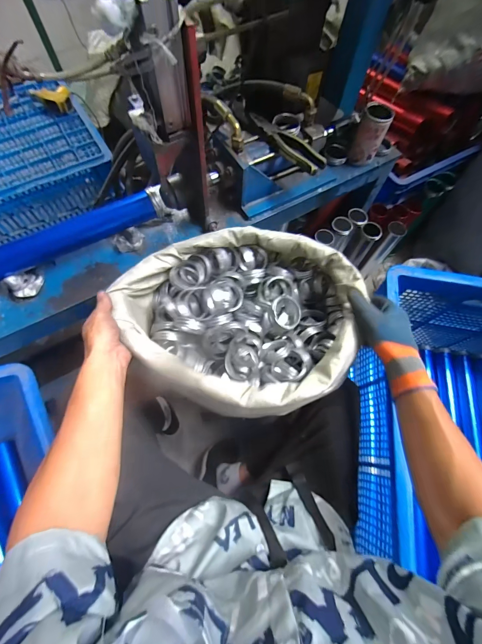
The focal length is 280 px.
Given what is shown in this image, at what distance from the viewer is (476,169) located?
0.90 metres

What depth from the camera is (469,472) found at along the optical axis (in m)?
0.33

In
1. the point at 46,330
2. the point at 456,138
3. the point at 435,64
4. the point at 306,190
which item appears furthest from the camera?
the point at 456,138

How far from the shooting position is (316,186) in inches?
26.13

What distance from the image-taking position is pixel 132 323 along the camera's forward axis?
44.6 cm

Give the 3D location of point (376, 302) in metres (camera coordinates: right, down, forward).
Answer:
(0.234, -0.033, 0.491)

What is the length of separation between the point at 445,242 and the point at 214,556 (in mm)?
1192

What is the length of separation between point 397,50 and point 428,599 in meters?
1.08

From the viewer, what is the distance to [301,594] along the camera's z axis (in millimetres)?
271

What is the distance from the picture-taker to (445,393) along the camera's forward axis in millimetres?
843

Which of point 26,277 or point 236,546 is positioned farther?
point 26,277

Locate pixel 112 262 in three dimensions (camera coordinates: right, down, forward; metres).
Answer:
(-0.255, -0.117, 0.563)

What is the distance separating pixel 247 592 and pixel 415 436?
10.55 inches

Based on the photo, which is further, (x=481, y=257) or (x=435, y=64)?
(x=481, y=257)

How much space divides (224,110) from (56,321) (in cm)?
50.5

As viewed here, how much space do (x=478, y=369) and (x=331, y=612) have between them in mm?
854

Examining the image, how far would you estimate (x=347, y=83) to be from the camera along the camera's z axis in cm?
62.8

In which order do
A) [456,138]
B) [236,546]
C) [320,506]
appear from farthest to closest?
[456,138]
[320,506]
[236,546]

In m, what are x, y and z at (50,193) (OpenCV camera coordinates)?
(-0.562, -0.379, 0.840)

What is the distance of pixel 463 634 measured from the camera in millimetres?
228

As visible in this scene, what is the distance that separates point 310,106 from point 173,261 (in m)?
0.42

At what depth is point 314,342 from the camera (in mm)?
529
